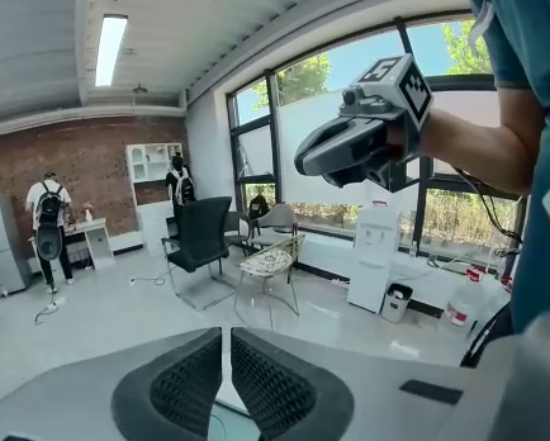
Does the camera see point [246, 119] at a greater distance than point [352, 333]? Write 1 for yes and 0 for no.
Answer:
1
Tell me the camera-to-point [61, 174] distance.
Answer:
2.19m
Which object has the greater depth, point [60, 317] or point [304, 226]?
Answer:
point [304, 226]
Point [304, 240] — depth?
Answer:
2.57m
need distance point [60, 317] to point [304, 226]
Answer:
3.52m
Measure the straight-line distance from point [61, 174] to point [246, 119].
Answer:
3.80m
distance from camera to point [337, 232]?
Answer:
2.62m
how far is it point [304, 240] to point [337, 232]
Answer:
0.47m
